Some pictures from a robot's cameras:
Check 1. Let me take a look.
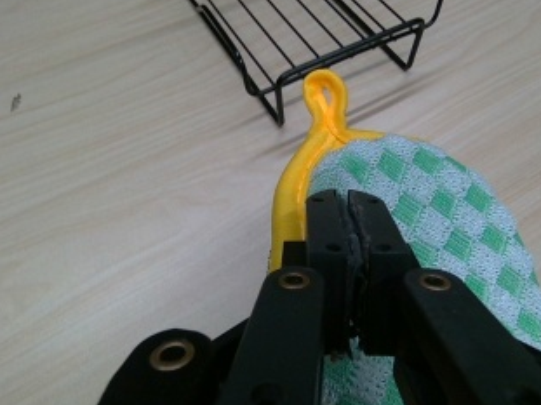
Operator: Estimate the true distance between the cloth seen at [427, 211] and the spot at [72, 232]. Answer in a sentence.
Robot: It comes to 19.5cm.
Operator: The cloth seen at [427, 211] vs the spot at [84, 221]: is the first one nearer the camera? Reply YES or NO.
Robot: YES
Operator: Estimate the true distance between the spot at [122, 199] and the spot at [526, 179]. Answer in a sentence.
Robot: I'd say 24.9cm.
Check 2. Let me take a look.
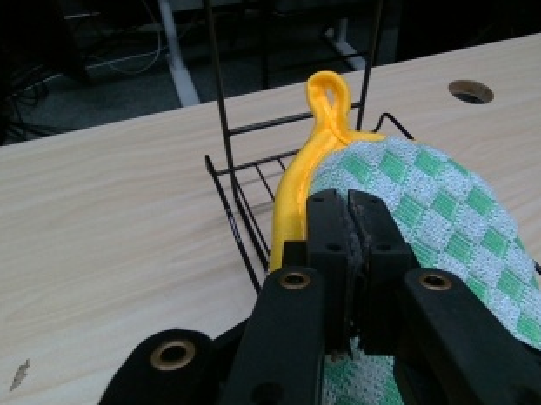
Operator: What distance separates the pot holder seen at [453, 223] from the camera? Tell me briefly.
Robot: 12.5cm.
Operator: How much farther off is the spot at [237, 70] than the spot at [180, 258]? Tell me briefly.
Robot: Roughly 144.2cm farther from the camera.
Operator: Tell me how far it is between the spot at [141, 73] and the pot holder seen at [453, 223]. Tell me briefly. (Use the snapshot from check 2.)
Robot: Roughly 177.4cm.
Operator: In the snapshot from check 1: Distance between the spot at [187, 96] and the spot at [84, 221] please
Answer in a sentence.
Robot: It comes to 10.8cm.
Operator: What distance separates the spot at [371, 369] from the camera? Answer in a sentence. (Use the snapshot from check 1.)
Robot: The camera is 9.0cm from the spot at [371, 369].
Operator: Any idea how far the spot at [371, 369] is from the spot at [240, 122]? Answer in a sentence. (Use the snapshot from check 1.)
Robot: The distance is about 19.7cm.
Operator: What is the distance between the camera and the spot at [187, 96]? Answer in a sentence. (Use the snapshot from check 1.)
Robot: It's 27.2cm away.
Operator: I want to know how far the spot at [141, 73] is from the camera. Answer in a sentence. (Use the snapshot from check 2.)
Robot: It's roughly 169.0cm from the lens.
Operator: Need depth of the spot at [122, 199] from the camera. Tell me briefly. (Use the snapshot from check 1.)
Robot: 23.4cm.
